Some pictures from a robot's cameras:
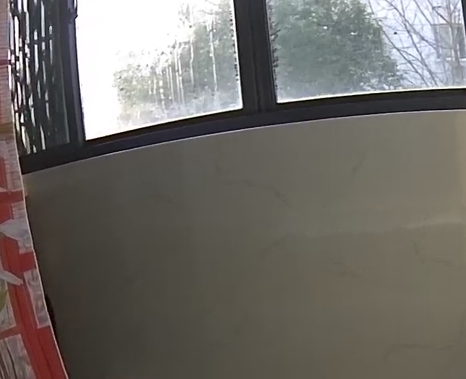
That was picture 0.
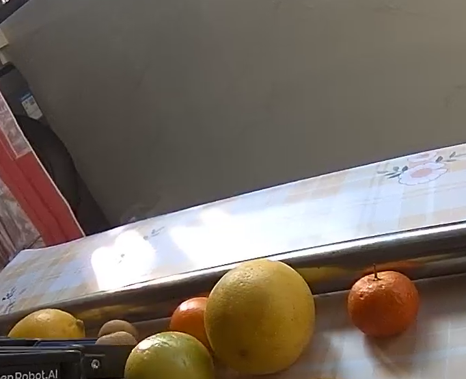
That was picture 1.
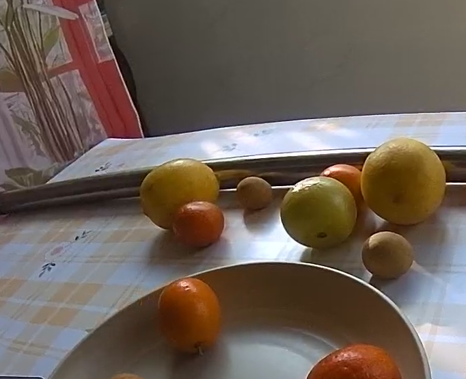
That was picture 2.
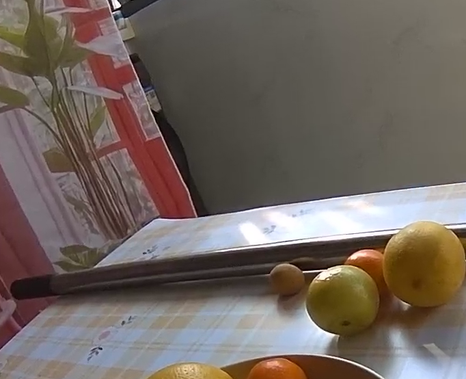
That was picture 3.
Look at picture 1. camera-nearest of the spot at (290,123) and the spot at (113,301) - The spot at (113,301)
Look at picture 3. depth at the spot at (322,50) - 1.5 m
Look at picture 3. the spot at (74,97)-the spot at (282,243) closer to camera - The spot at (282,243)
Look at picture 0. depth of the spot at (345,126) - 1.5 m
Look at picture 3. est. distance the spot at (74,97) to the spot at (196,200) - 1.0 m
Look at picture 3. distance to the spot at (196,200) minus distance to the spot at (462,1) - 0.7 m
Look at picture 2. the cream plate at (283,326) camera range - 0.3 m
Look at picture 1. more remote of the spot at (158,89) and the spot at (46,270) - The spot at (158,89)
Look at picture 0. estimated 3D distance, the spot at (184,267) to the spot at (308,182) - 0.5 m
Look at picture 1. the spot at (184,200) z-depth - 1.8 m
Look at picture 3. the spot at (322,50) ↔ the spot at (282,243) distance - 1.2 m
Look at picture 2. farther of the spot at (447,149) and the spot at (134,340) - The spot at (447,149)
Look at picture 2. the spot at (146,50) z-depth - 1.8 m
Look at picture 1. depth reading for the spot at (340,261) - 0.3 m
